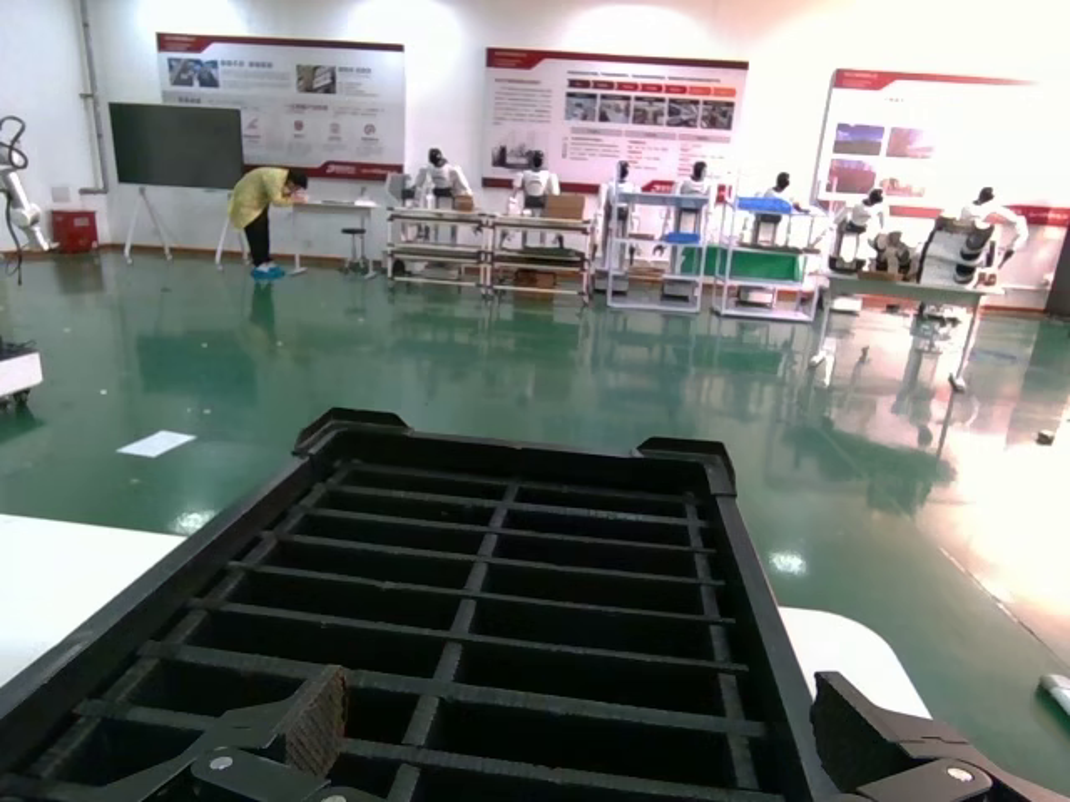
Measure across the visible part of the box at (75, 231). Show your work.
Real span ~ 39.4 cm
Opposite edges: (75, 211), (75, 253)
Span in pixels = 253 - 211 = 42 px
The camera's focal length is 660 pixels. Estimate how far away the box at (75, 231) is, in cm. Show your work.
Distance from the camera = focal length * real span / span in pixels = 660 * 39.4 / 42 = 619.1 cm
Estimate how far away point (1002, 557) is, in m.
2.238
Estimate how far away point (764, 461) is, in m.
2.899
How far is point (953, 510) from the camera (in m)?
2.562
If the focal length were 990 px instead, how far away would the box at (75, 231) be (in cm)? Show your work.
Distance from the camera = focal length * real span / span in pixels = 990 * 39.4 / 42 = 928.7 cm
